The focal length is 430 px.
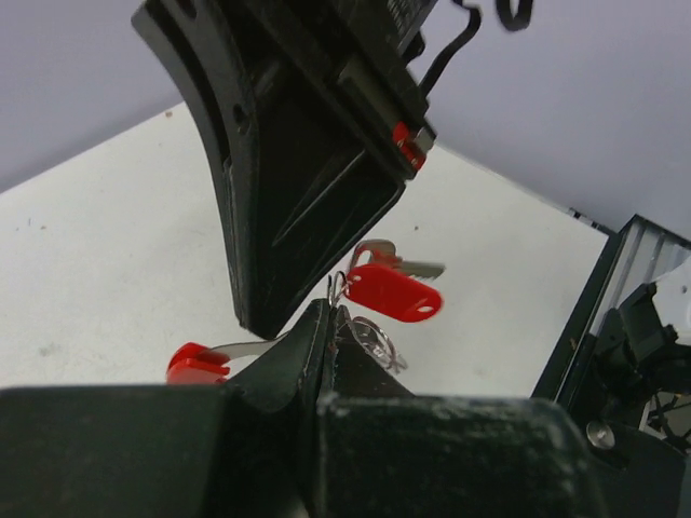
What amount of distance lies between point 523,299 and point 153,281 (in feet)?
1.54

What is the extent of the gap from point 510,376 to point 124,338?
1.436 ft

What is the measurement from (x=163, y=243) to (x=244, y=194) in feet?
1.51

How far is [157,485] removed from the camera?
0.096ft

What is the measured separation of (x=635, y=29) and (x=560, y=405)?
0.47 m

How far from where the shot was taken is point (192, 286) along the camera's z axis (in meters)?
0.52

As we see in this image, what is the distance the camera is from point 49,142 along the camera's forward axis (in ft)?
2.01

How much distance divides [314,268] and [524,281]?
0.49 metres

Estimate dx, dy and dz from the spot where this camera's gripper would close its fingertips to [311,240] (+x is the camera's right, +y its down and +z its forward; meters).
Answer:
(-0.006, -0.026, 0.003)

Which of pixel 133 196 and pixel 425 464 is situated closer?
pixel 425 464

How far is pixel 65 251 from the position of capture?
20.81 inches

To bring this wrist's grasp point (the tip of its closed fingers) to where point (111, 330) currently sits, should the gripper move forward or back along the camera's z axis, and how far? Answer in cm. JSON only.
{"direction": "forward", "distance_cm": 32.3}

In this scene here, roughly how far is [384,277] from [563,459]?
0.12 meters

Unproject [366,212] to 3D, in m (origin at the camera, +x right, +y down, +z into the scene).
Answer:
(0.009, -0.019, 0.156)

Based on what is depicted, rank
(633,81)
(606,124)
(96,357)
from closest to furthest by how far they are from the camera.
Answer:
1. (96,357)
2. (633,81)
3. (606,124)

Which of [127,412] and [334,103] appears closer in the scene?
[127,412]

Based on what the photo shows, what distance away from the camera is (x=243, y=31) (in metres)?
0.12

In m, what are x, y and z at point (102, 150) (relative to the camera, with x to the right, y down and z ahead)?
(-0.371, -0.174, 0.646)

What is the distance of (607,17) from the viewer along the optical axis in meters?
0.54

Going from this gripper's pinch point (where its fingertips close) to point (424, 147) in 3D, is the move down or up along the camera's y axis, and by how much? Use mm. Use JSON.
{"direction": "up", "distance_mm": 59}

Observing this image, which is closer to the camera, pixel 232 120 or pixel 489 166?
pixel 232 120

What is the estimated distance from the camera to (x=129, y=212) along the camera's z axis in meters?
0.58

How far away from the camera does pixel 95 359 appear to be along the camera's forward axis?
0.45 m

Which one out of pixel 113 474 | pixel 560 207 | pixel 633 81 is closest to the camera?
pixel 113 474

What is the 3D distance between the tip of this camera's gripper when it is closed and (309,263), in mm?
19

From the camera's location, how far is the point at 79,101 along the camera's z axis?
61.6 centimetres

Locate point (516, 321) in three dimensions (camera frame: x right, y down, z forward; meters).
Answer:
(0.218, 0.072, 0.533)
